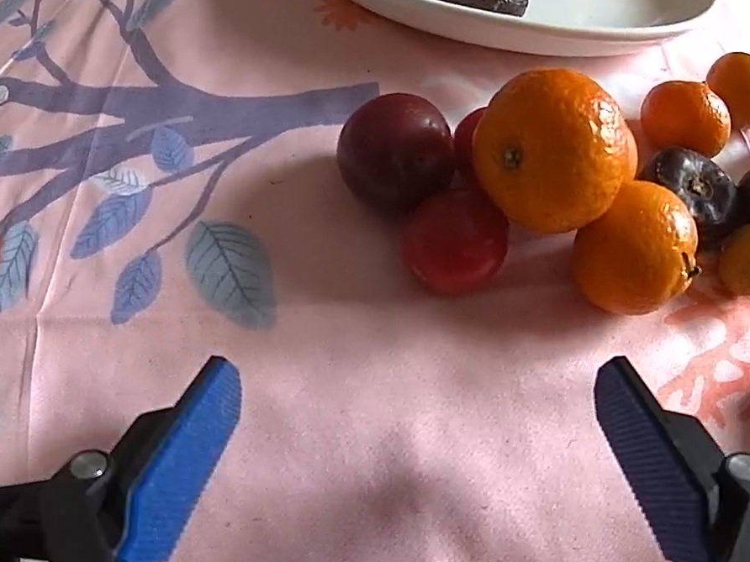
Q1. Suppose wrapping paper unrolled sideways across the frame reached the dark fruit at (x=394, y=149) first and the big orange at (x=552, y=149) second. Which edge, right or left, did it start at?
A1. left

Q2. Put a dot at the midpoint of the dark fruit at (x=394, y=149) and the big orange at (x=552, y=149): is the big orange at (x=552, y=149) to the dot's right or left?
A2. right

